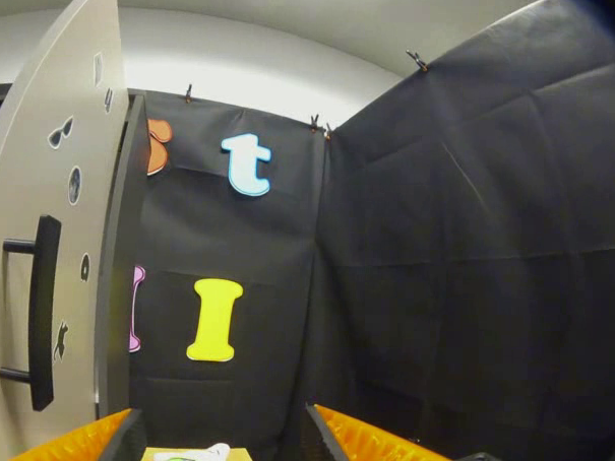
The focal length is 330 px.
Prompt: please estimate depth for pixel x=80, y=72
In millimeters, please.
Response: 211

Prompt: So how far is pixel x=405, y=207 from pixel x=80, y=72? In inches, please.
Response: 29.1

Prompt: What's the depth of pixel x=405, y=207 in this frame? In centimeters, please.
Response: 79.9

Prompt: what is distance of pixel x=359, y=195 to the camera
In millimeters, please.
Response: 957

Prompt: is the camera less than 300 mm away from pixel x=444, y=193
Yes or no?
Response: no

